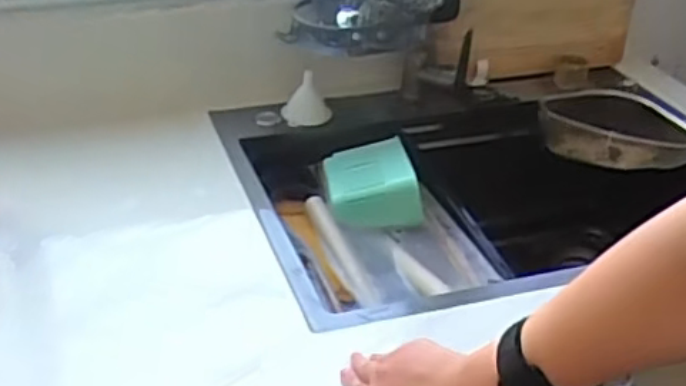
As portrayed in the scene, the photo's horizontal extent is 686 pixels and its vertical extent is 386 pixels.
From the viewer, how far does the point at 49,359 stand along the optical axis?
126.6 cm

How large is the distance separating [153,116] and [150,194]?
0.15 metres

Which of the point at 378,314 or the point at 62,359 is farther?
the point at 62,359

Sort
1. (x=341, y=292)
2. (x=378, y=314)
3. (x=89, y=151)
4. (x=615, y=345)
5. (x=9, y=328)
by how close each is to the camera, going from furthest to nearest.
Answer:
(x=9, y=328), (x=89, y=151), (x=341, y=292), (x=378, y=314), (x=615, y=345)

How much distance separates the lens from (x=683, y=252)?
42.8 centimetres

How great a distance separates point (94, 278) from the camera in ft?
4.05

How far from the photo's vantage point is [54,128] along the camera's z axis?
3.428 feet

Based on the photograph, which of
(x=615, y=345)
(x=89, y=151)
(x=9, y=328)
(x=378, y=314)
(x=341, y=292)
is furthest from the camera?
(x=9, y=328)

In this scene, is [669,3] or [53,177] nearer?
[53,177]

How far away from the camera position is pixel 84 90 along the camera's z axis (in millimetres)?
1008

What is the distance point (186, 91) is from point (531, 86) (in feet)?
1.75

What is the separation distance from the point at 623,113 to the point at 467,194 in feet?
0.82

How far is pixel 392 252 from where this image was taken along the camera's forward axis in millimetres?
949

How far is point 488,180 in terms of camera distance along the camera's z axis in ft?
3.94

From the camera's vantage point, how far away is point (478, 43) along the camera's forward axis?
1.17 meters

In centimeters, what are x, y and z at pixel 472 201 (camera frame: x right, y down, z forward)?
(19.3, 1.2, 121.3)

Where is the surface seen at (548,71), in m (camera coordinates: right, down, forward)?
(0.312, -0.186, 1.235)

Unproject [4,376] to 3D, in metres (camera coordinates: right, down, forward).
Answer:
(-0.537, 0.293, 1.241)

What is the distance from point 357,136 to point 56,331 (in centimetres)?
58.5

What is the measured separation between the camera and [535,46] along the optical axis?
1222mm

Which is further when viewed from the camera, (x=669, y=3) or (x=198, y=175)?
(x=669, y=3)

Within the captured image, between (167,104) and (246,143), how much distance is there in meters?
0.13

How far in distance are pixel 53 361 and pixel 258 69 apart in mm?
611
